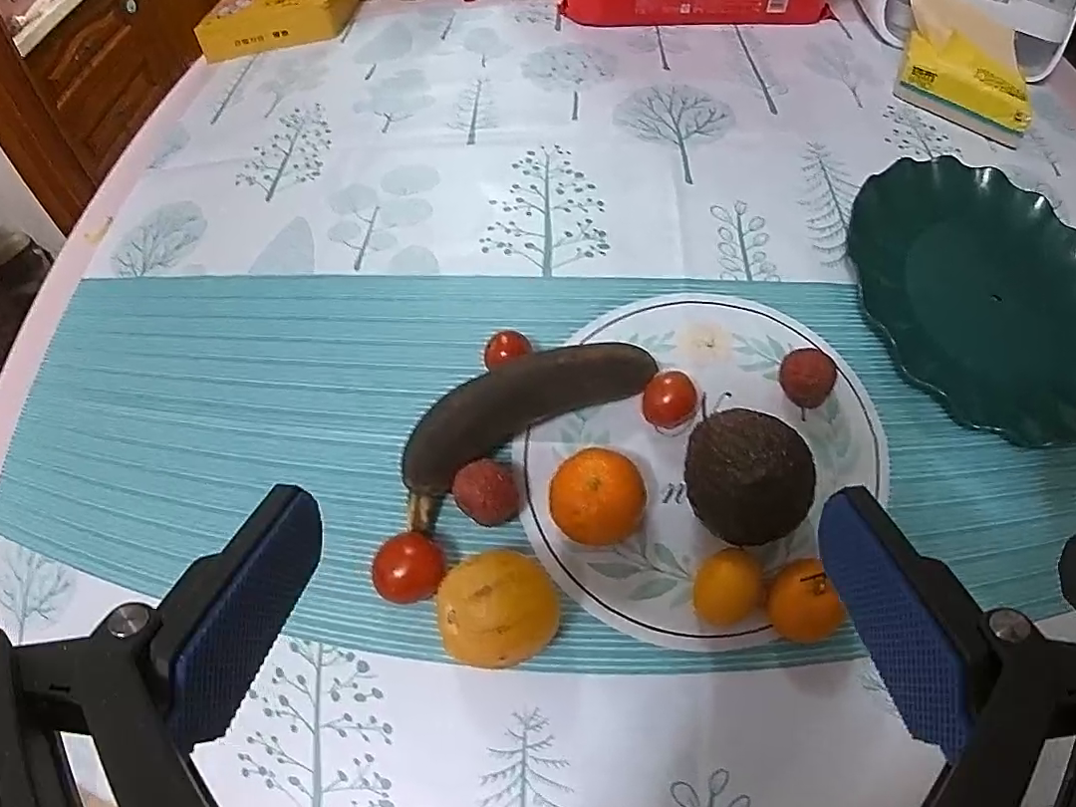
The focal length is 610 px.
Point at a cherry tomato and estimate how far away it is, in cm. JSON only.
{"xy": [670, 399], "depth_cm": 30.0}
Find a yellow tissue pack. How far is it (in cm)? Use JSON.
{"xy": [961, 75], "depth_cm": 43.0}
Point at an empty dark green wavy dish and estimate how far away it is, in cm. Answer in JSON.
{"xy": [991, 299], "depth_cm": 34.4}
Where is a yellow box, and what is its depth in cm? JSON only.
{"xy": [279, 15], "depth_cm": 55.4}
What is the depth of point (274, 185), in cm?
44.2
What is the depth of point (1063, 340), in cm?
32.0
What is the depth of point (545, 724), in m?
0.232
